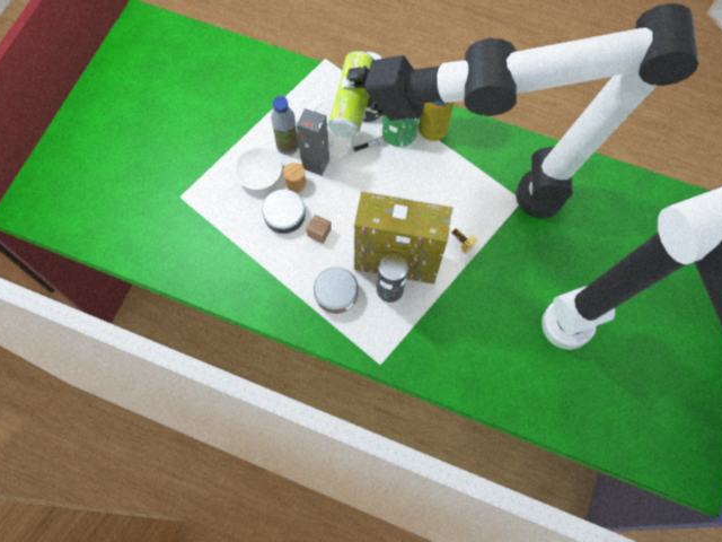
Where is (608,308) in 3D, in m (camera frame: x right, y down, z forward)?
(0.389, 0.060, 1.126)

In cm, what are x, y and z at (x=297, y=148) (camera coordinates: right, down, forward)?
(-13.2, -25.4, 146.2)

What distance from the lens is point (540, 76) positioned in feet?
3.257

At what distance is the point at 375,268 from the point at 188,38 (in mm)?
694

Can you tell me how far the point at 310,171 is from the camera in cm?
144.5

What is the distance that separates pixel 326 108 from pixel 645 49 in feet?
1.996

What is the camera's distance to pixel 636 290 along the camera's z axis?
1.020 meters

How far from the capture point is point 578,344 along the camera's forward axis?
1294 millimetres

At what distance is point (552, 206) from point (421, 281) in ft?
0.972

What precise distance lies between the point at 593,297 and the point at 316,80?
0.765 m

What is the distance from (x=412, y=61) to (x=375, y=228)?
1.456 metres

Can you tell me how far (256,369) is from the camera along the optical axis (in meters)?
2.073

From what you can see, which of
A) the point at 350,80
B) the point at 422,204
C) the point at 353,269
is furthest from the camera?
the point at 353,269

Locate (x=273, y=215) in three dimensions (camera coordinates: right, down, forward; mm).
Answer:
(-171, -109, 1377)

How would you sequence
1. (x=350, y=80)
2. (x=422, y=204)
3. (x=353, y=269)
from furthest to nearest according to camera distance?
(x=353, y=269) → (x=422, y=204) → (x=350, y=80)

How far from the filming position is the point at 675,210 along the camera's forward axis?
82.0cm

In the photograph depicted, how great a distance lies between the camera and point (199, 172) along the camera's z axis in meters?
1.449

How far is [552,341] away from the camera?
131.8cm

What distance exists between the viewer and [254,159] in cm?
144.8

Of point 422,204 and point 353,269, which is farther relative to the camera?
point 353,269

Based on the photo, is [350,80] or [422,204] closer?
[350,80]

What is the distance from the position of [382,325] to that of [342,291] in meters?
0.101
